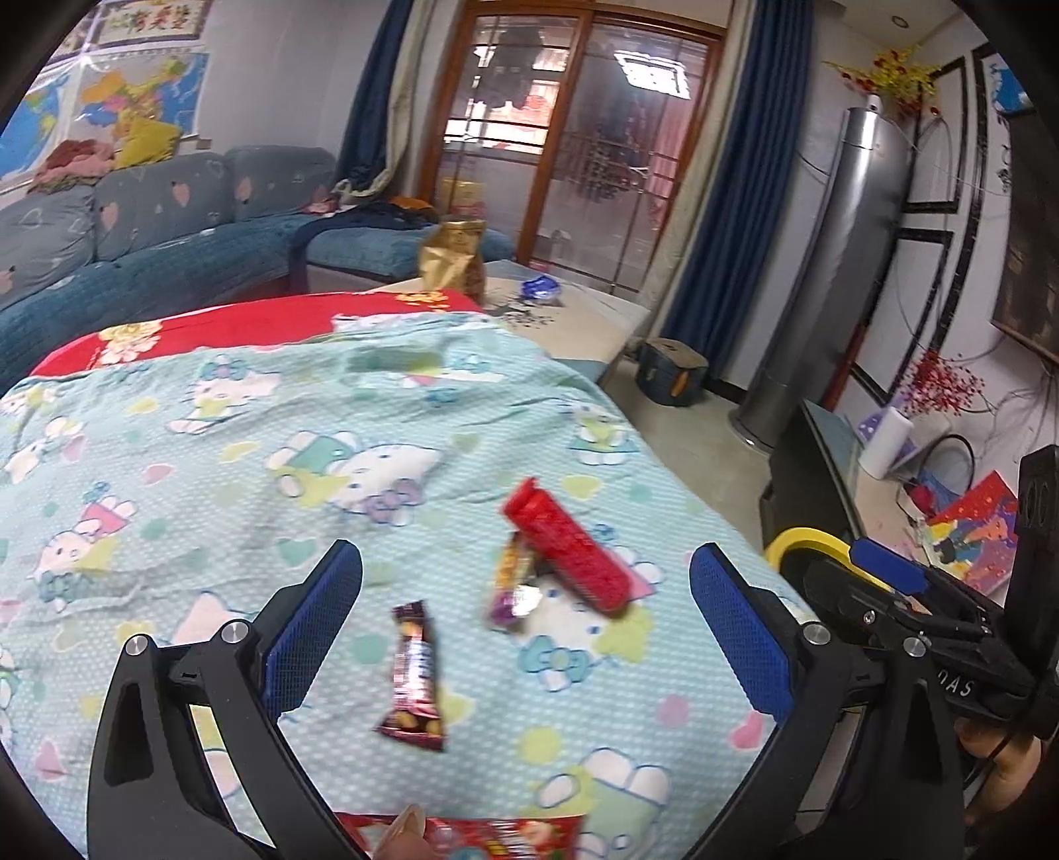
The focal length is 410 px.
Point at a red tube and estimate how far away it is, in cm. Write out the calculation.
Location: (566, 550)
Edges: (554, 564), (585, 533)
Size in pixels = sqrt((585 - 554)^2 + (564 - 533)^2) = 44 px
Real size ≈ 2.5 cm
Distance from the camera = focal length * real size / size in pixels = 410 * 2.5 / 44 = 23.3 cm
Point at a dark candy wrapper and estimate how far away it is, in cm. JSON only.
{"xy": [413, 679], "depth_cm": 16.4}
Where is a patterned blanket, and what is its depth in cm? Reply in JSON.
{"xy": [198, 464], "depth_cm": 23.4}
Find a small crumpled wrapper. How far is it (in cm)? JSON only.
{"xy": [512, 583], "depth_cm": 22.4}
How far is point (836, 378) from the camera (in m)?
1.543
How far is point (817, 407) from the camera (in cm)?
115.6
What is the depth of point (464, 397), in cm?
36.3
